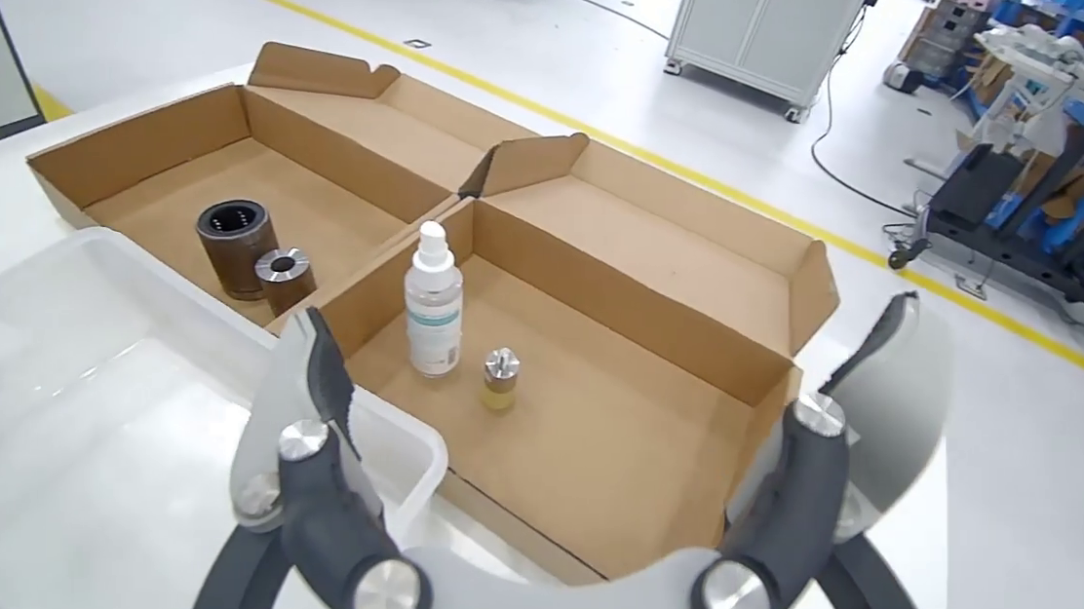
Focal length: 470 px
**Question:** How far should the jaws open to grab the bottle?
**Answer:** The physical width of the bottle comes out to 3.8cm.

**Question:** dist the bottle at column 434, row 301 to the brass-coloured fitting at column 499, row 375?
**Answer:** Straight-line distance, the bottle to the brass-coloured fitting: 7.1cm.

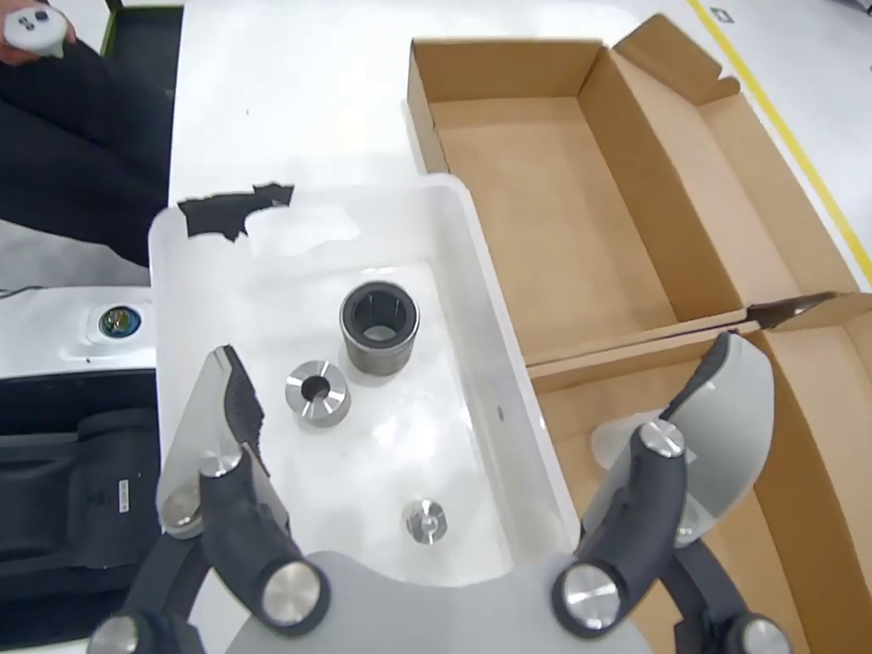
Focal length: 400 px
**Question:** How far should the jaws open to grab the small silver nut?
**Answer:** The physical width of the small silver nut comes out to 2.5cm.

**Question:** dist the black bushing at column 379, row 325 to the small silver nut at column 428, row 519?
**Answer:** Straight-line distance, the black bushing to the small silver nut: 13.7cm.

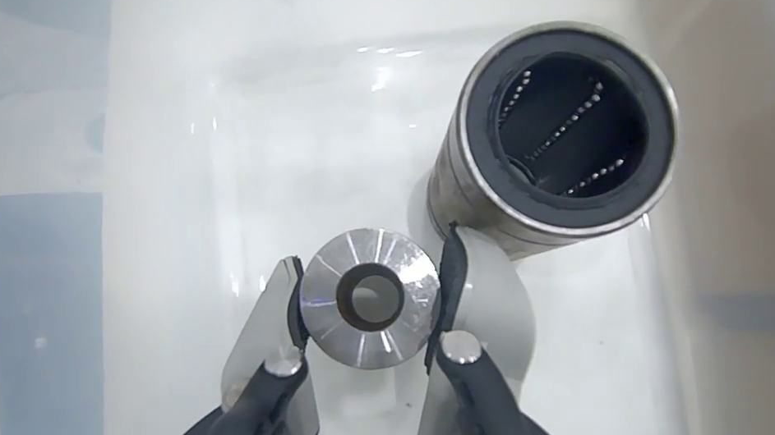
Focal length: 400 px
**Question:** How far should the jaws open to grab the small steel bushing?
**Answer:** The physical width of the small steel bushing comes out to 3.7cm.

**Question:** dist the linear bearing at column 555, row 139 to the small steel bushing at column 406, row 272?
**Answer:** Straight-line distance, the linear bearing to the small steel bushing: 6.4cm.

